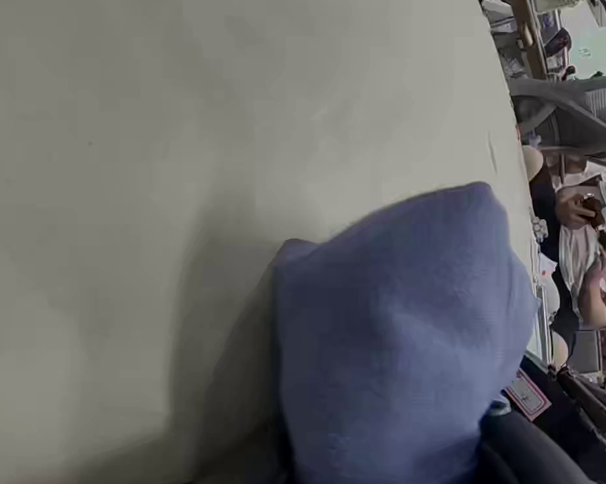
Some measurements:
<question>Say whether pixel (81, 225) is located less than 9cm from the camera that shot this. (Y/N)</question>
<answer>Y.</answer>
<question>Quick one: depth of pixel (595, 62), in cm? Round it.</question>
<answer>Around 339cm.</answer>
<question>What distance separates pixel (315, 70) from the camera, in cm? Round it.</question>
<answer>Around 12cm.</answer>
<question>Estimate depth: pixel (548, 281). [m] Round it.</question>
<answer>Around 0.65m.</answer>
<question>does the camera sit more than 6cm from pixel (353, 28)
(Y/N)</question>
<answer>Y.</answer>
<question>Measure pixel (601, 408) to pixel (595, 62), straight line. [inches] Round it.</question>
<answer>Around 212in.</answer>
